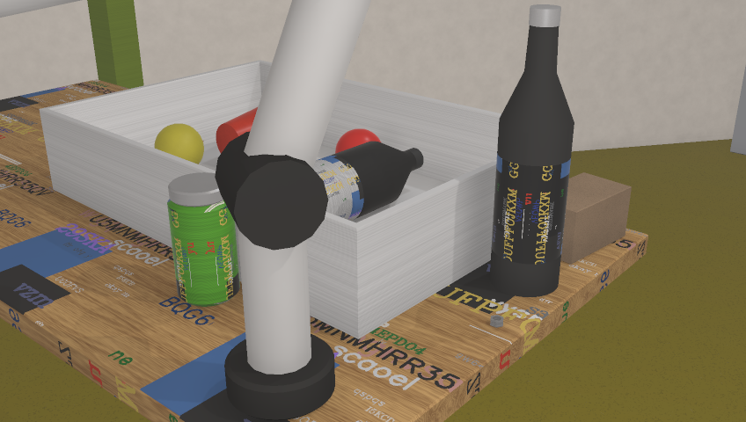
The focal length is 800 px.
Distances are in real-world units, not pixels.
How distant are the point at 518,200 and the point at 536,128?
0.078 m

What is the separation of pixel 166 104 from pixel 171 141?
114 millimetres

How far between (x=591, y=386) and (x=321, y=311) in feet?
4.825

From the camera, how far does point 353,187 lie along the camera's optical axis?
38.85 inches

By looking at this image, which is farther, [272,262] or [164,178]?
[164,178]

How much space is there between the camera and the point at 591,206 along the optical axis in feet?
3.039

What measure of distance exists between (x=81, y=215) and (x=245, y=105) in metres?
0.396

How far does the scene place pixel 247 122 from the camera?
1199 millimetres

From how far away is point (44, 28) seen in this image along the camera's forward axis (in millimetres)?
3106

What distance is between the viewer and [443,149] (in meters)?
1.156

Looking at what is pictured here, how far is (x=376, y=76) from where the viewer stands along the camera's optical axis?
3.463 meters

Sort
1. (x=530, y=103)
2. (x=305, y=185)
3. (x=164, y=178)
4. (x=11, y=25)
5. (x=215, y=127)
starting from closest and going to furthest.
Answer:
(x=305, y=185) < (x=530, y=103) < (x=164, y=178) < (x=215, y=127) < (x=11, y=25)

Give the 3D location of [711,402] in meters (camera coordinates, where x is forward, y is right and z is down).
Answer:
(2.036, 0.857, 0.485)

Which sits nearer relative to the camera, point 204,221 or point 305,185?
point 305,185

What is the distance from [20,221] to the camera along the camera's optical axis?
105.6 cm

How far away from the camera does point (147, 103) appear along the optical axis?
1228mm

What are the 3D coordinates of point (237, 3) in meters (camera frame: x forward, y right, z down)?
(3.224, -0.542, -0.832)
